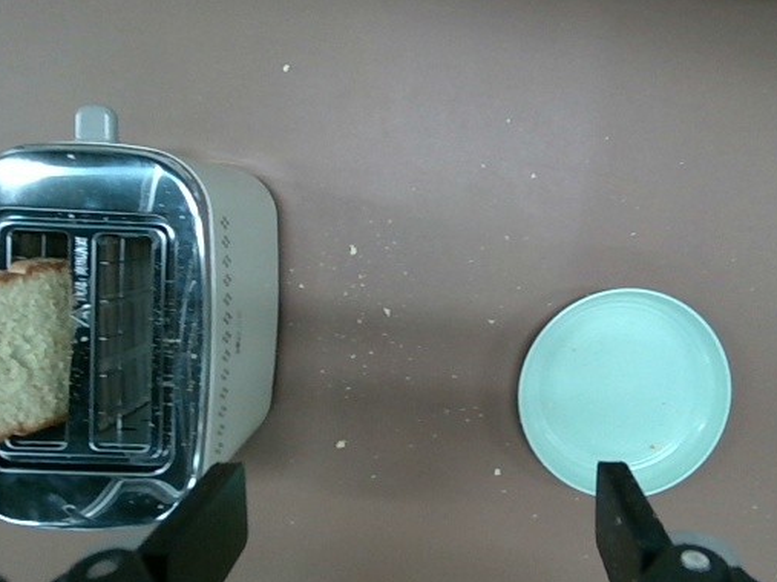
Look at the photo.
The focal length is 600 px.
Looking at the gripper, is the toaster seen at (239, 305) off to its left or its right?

left

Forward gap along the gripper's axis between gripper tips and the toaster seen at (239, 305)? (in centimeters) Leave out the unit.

26.6

